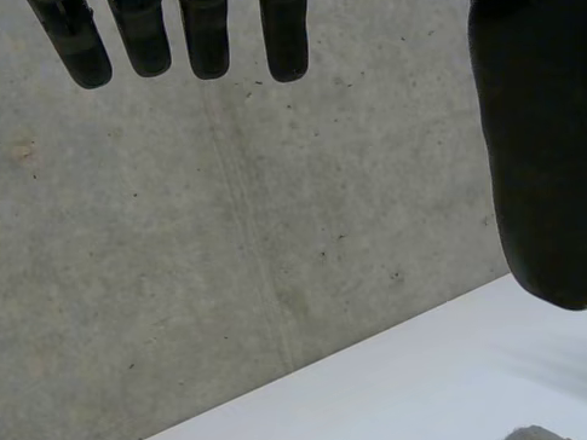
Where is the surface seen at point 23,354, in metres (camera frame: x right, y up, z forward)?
(-0.337, -0.168, 0.591)

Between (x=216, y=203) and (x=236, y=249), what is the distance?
0.236ft

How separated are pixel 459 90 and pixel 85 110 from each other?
0.596m

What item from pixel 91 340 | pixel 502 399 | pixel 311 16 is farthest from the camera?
pixel 311 16

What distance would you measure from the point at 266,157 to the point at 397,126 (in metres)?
0.229

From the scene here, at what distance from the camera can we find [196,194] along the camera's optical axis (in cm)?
66.2

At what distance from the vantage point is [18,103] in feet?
1.918

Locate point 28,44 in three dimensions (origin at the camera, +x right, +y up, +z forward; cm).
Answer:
(-33.4, 22.2, 58.7)

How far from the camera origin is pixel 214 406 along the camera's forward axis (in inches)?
26.46

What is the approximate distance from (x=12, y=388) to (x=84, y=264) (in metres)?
0.172

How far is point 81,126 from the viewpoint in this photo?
0.610 m

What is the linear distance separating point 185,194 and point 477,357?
44.9 cm

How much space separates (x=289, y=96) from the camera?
706mm

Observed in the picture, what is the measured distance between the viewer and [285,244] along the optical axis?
27.85 inches

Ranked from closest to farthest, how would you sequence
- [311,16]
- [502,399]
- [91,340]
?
[502,399] < [91,340] < [311,16]

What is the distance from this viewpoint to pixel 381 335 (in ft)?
2.444

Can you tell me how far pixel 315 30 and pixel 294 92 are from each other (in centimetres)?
10.4

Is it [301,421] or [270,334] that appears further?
[270,334]

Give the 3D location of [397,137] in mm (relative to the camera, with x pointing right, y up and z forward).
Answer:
(169, 135, 770)

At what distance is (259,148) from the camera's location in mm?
692

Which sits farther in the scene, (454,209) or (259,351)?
(454,209)

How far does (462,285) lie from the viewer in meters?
0.817

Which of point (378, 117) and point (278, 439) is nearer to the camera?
point (278, 439)
